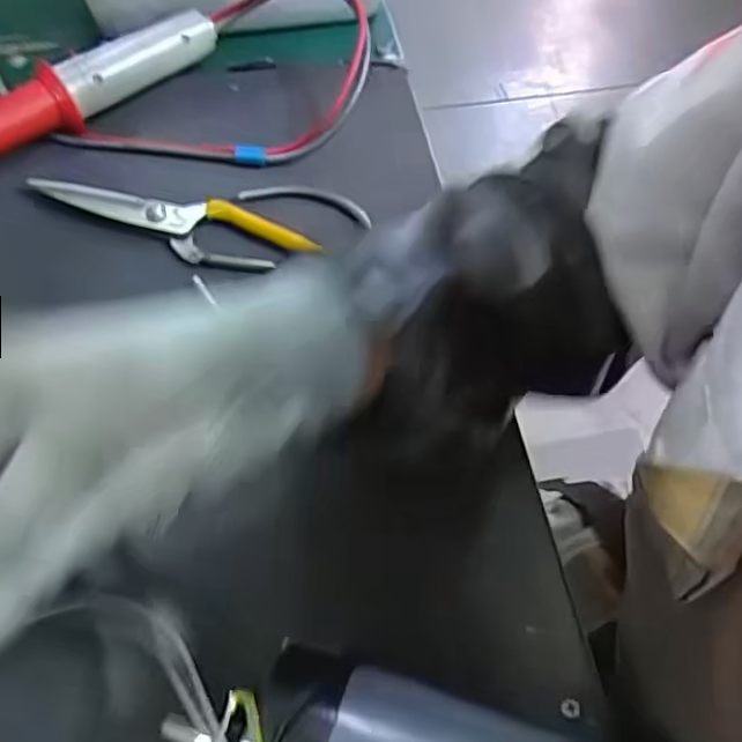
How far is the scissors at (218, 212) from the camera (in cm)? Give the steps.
Edges: (49, 198), (364, 210)
Physical size across the view ≈ 18.4 cm
Size in pixels = sqrt((364 - 49)^2 + (210 - 198)^2) = 315 px
Focal length ≈ 690 px
Depth = focal length * physical size / size in pixels = 690 * 18.4 / 315 = 40.3 cm
